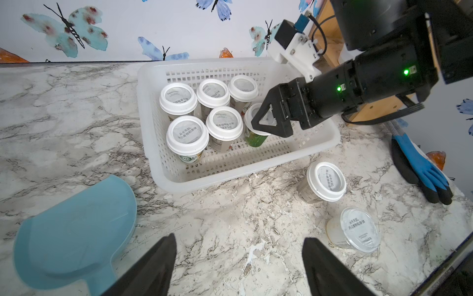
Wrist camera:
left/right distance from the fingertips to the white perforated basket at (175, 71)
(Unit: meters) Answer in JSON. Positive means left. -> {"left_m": 0.132}
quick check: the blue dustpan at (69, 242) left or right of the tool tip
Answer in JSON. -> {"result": "left"}
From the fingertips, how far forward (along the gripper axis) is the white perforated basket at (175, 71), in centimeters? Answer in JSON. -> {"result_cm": 31.4}
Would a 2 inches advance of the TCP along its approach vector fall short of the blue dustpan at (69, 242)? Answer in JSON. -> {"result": true}
